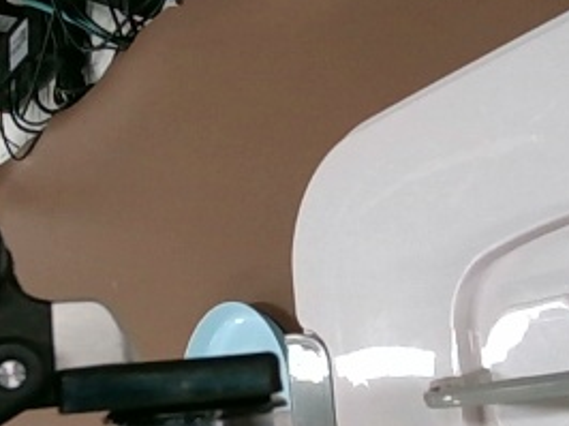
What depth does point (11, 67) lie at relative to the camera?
115.4 centimetres

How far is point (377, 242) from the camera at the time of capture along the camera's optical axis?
1.120ft

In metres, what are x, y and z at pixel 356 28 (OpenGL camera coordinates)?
(0.052, 0.132, -0.604)

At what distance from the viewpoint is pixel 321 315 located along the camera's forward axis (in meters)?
0.366

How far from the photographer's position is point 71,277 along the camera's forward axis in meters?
1.015

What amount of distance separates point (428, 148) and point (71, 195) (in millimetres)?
777

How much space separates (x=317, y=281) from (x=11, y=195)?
94.7cm

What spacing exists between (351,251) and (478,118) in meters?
0.082

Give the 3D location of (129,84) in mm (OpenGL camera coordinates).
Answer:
(-166, 137, -914)

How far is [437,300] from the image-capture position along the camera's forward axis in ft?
1.032

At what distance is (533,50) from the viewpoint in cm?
28.7

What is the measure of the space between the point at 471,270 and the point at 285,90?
0.391 metres

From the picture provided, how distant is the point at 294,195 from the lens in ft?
2.133

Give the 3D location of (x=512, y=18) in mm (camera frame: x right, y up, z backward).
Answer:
(134, 114, -486)

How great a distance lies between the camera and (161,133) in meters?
0.843

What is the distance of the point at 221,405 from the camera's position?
11.5cm

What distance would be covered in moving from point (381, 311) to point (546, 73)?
115mm

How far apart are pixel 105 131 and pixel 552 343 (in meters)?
0.758
